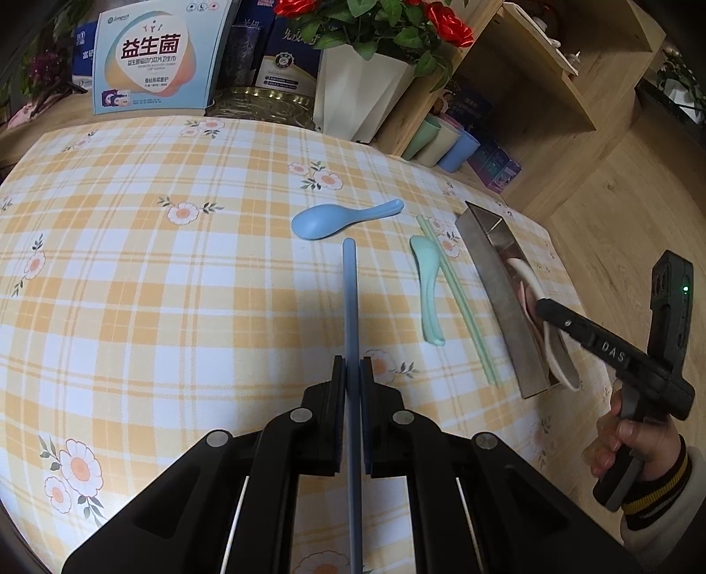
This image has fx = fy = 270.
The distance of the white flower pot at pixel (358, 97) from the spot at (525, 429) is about 51.1 cm.
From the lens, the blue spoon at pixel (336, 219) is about 25.4 cm away.
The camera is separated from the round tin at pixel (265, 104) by 43.4 cm.
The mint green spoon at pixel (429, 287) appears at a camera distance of 26.7 cm.
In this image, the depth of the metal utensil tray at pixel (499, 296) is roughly 30.1 cm.
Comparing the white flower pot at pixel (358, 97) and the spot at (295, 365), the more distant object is the white flower pot at pixel (358, 97).
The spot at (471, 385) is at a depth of 23.3 cm.
